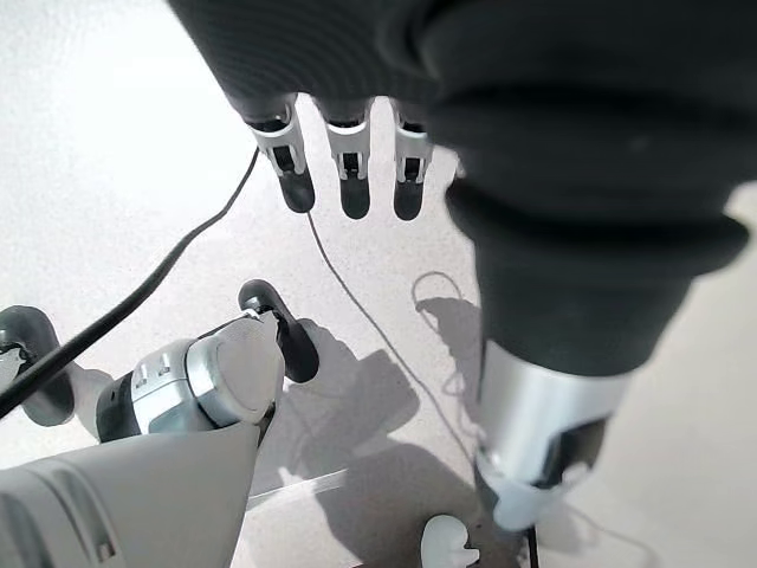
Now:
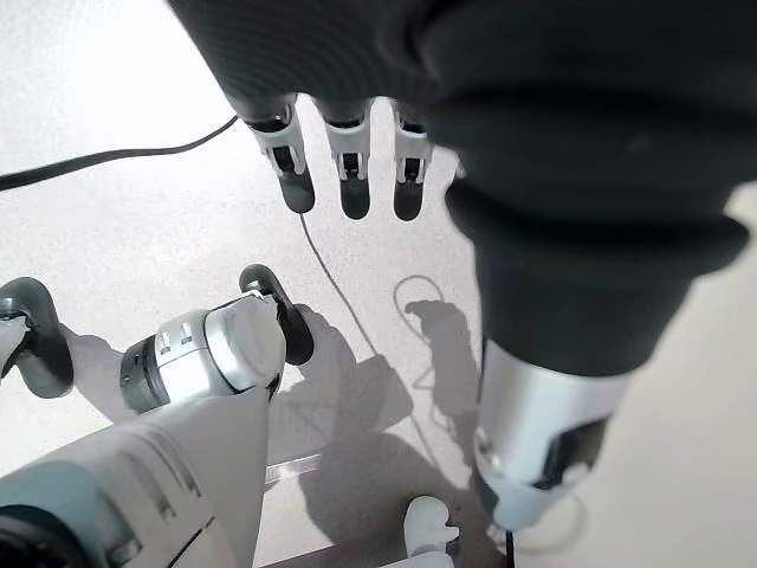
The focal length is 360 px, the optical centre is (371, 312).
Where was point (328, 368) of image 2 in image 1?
[339, 381]
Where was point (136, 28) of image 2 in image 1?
[123, 43]
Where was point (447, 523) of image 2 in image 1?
[466, 545]
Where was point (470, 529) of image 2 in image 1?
[491, 552]
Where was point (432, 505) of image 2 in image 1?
[449, 525]
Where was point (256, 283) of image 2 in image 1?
[255, 299]
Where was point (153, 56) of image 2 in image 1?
[141, 69]
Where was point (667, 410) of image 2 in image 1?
[713, 427]
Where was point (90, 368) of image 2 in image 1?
[90, 394]
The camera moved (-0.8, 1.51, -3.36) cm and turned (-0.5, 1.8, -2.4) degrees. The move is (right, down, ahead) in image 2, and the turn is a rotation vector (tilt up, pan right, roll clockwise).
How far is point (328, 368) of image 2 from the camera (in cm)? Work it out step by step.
Match in image 1: (339, 381)
Lens distortion: small
Corrected for the turn = (339, 381) rotated by (0.5, -1.8, 2.4) degrees = (325, 376)
Shift in y = 376 − 368 = 8 px, too small to triangulate
Depth ≈ 71.4 cm
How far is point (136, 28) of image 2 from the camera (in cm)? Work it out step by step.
Match in image 1: (123, 43)
Lens distortion: too large to triangulate
Depth ≈ 57.4 cm
